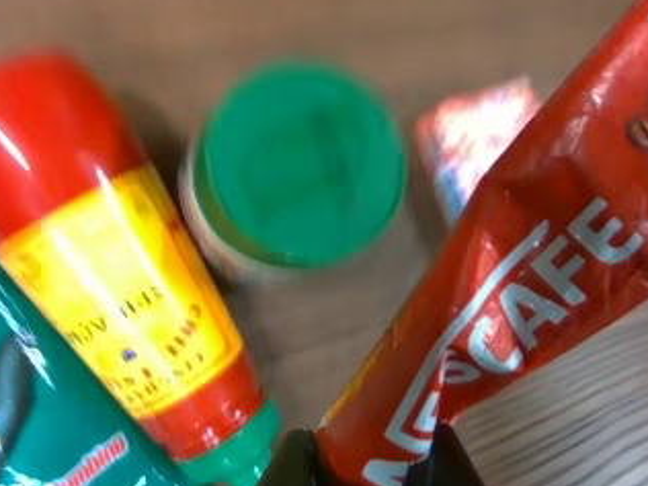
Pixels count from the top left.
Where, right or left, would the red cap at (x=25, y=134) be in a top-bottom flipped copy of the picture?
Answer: left
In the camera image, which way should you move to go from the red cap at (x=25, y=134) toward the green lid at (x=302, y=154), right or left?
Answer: right
